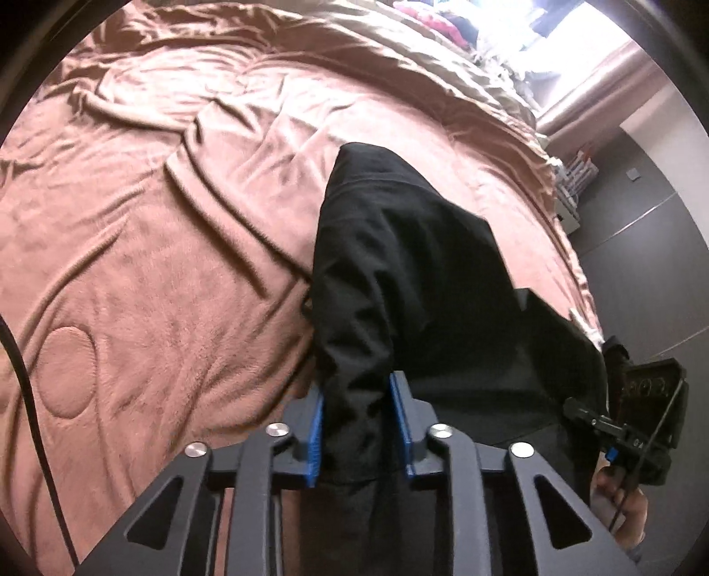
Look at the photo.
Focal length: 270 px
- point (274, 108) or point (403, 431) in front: Point (403, 431).
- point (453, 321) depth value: 15.1 centimetres.
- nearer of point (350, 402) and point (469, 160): Point (350, 402).
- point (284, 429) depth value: 7.7 centimetres.
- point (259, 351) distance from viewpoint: 14.6 centimetres.
